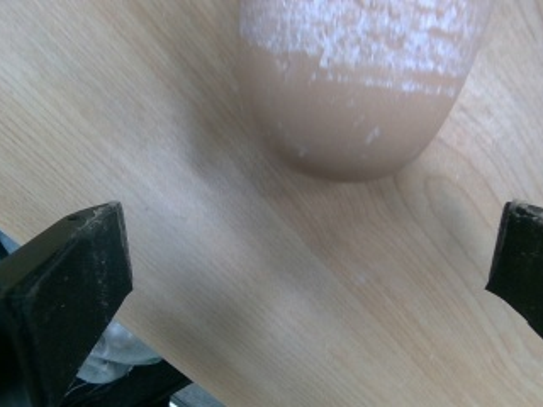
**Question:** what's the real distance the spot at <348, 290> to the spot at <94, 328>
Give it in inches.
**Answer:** 3.6 in

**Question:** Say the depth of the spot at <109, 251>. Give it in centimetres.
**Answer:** 7.7 cm

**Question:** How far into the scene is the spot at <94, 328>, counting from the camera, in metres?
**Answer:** 0.070 m

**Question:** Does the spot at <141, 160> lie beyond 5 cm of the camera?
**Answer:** yes

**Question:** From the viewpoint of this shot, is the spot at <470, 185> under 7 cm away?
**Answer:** no

